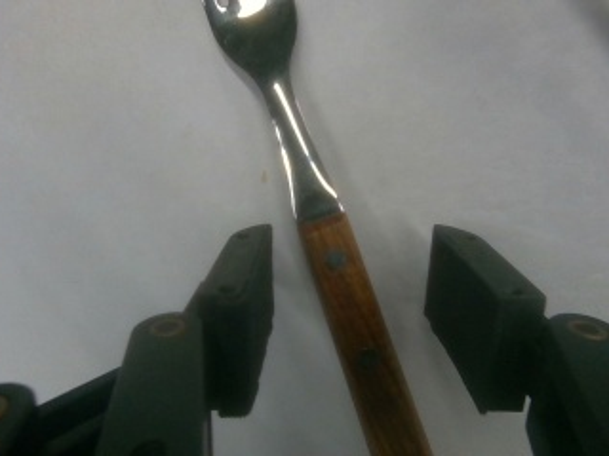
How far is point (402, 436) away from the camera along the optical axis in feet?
0.302

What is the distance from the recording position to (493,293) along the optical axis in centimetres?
6.8

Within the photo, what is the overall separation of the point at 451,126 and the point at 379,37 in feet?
0.107

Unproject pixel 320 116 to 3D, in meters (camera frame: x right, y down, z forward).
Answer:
(0.005, -0.032, 0.119)

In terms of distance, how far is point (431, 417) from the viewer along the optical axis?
12.1 cm

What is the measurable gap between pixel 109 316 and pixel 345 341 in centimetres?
7.3

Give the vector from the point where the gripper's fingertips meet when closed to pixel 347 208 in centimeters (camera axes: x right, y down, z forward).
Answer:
(0.1, -1.2, 0.7)

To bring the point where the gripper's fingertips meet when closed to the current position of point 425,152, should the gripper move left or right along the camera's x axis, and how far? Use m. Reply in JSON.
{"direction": "right", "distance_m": 0.023}

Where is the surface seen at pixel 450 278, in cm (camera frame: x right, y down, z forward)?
(3.0, 1.0, 8.4)

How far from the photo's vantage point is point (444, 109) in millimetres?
116

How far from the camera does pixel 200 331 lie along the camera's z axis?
6.7 centimetres

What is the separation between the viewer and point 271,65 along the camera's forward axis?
0.116 m

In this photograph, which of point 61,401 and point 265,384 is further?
point 265,384

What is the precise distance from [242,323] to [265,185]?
5.8cm

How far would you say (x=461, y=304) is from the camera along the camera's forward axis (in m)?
0.079

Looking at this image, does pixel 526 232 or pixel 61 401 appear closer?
pixel 61 401

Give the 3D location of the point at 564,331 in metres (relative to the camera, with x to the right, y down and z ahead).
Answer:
(0.040, 0.016, 0.063)

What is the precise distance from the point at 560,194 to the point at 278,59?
0.088 meters

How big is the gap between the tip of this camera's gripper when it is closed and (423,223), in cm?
2.5

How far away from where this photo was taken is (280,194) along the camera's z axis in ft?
0.396

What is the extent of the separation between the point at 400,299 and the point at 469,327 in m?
0.043

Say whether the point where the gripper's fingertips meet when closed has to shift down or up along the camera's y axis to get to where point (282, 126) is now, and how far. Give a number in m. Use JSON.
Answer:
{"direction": "up", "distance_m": 0.035}

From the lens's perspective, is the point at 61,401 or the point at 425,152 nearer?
the point at 61,401

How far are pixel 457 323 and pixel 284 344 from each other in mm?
57

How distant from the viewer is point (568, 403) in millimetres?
54
